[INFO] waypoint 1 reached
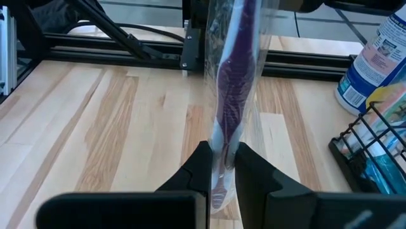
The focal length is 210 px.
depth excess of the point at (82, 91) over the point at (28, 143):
3.0 inches
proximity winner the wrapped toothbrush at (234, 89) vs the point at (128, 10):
the wrapped toothbrush at (234, 89)
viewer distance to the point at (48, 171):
11.1 inches
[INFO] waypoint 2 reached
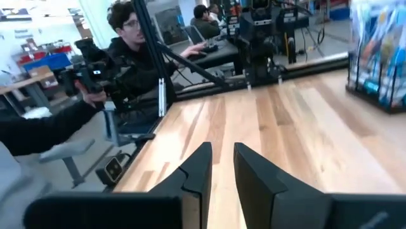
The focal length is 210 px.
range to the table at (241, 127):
20.4 inches
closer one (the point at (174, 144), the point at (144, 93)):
the point at (174, 144)
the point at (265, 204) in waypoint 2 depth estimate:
2.5 inches
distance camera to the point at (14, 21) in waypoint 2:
108.6 inches
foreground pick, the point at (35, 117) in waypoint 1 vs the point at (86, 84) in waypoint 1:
the point at (35, 117) in waypoint 1
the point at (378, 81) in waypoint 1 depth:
12.9 inches
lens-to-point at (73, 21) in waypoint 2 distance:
131.1 inches
